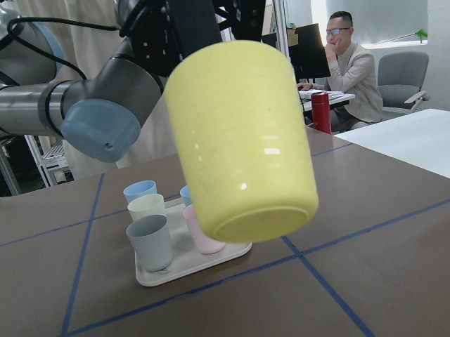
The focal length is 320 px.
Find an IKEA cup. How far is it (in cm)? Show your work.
Pixel: (232, 94)
Edge pixels: (220, 43), (262, 240)
Apparent size = √((262 - 220)² + (240 - 43)²) = 201 px
True size ≈ 11.1 cm
Depth = focal length × true size / apparent size = 320 × 11.1 / 201 = 17.7 cm
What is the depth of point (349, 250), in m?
0.550
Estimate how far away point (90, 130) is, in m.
0.366
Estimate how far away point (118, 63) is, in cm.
37.8
